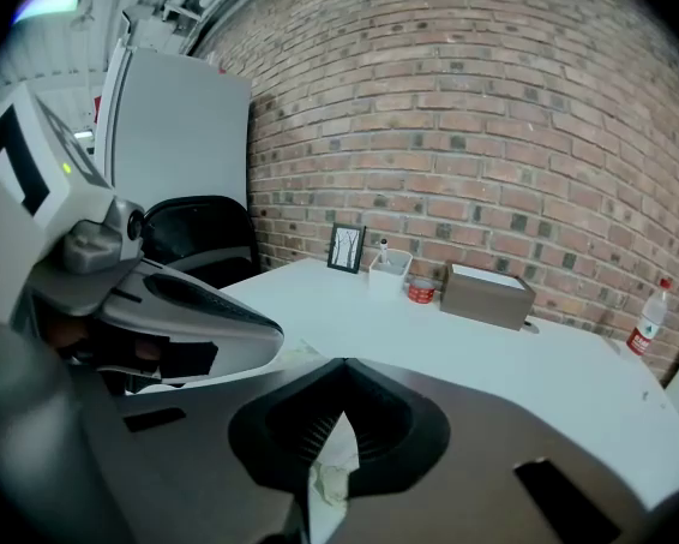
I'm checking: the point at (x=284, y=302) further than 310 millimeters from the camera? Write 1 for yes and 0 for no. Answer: 1
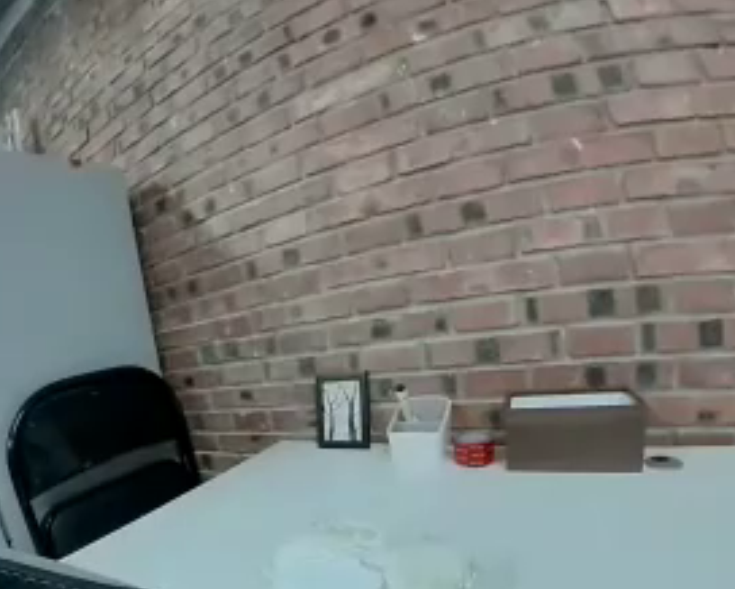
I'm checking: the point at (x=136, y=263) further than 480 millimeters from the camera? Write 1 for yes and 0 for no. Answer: 1
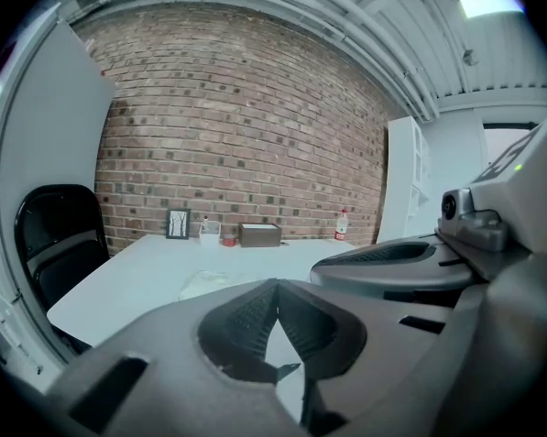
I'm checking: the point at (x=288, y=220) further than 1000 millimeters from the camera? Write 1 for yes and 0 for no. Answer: 0
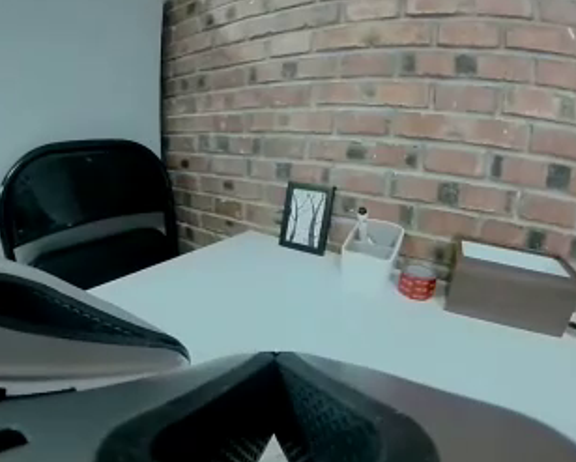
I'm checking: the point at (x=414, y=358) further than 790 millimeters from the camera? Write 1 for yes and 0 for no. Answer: 0
